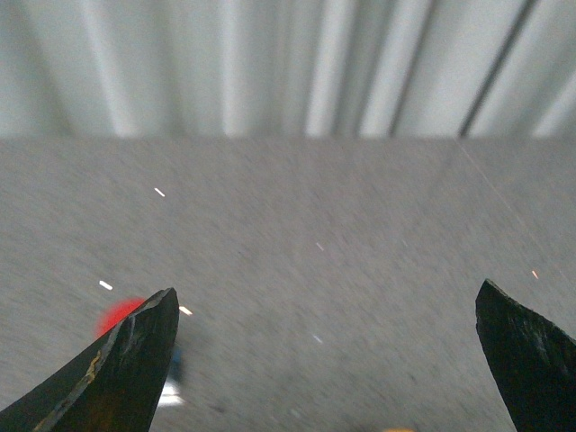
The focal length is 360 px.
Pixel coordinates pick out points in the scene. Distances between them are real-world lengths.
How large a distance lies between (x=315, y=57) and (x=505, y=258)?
0.330 m

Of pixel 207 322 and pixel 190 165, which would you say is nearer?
pixel 207 322

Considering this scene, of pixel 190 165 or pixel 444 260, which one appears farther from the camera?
pixel 190 165

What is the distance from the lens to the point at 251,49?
427 millimetres

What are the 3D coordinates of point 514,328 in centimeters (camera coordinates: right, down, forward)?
(5.2, 2.5, 8.2)

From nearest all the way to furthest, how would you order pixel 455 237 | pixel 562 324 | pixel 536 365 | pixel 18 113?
1. pixel 536 365
2. pixel 562 324
3. pixel 455 237
4. pixel 18 113

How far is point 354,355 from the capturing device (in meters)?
0.293

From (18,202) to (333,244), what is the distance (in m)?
0.335

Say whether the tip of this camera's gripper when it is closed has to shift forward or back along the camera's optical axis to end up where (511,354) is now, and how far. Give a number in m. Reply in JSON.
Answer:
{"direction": "back", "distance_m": 0.018}

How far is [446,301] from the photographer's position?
1.116 ft

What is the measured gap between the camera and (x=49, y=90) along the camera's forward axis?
432 millimetres

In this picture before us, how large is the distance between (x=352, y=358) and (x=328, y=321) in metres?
0.037

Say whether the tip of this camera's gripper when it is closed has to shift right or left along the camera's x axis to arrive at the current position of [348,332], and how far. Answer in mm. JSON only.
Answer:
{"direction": "right", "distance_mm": 43}

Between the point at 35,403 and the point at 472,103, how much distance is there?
0.600 meters

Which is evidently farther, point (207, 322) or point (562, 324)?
point (562, 324)

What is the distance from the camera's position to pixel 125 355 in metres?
0.072

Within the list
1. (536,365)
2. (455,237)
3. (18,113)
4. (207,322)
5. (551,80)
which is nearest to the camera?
(536,365)

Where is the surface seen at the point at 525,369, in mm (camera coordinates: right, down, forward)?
(53, 33, 80)

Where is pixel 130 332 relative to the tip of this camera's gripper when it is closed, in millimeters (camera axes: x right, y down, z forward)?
(-43, 3, -25)

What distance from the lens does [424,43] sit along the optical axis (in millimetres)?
454

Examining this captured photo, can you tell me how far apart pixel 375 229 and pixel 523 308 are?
320 millimetres

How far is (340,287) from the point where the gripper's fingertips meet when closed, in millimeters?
246

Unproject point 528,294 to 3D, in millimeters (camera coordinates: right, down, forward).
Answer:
(242, 74, 357)

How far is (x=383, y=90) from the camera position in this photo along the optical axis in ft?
1.621

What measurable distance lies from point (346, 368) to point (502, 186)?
1.180ft

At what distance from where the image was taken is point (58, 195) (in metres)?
0.388

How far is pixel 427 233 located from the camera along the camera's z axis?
1.335ft
